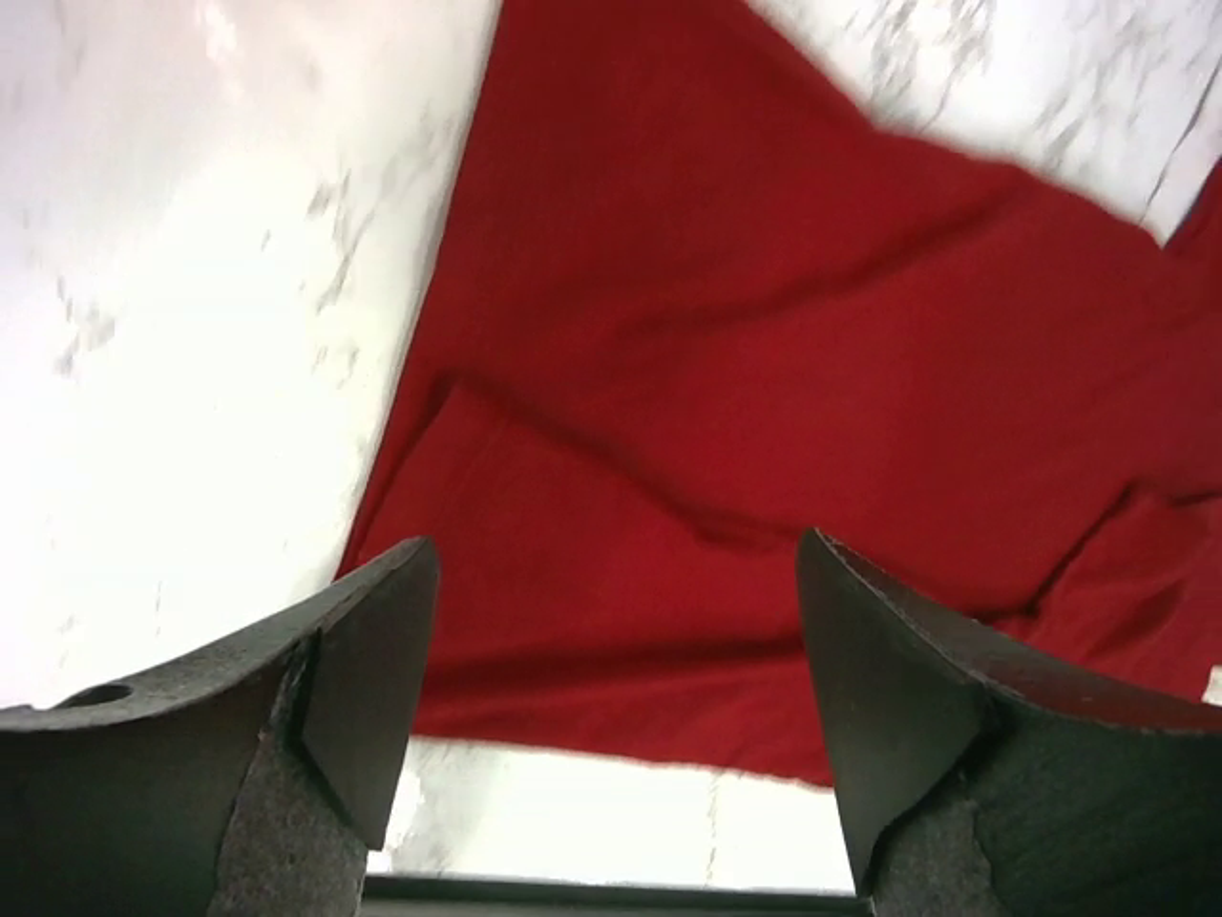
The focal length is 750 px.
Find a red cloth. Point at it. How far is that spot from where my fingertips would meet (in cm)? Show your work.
Where the fingertips would meet: at (613, 555), depth: about 14.9 cm
Red cloth: at (732, 316), depth: about 31.5 cm
Forward = object depth - fingertip depth = 31.5 - 14.9 = 16.6 cm
Right of the fingertips: about 4.8 cm
Down from the fingertips: about -8.0 cm
Total distance = sqrt(forward^2 + right^2 + down^2) = sqrt(16.6^2 + 4.8^2 + (-8.0)^2) = 19.0 cm
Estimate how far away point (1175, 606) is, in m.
0.471
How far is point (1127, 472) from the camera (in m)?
0.434
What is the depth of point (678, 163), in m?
0.289
